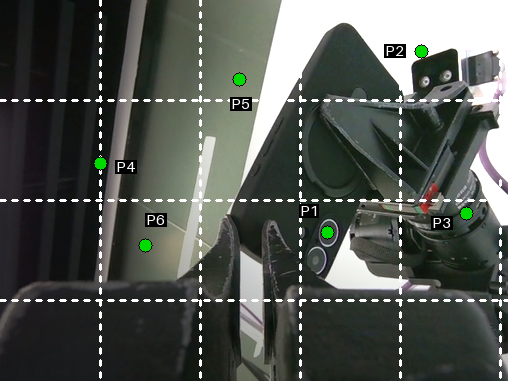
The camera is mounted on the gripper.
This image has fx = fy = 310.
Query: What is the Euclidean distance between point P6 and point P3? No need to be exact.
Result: 2.7 m
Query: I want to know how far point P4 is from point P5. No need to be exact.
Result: 2.0 m
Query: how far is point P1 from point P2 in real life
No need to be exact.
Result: 0.6 m
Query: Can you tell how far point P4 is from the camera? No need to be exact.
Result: 3.2 m
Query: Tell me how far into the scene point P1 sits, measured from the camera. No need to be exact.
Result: 0.2 m
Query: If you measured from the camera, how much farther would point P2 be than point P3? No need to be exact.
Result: 0.4 m
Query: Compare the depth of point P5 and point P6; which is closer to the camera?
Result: point P5
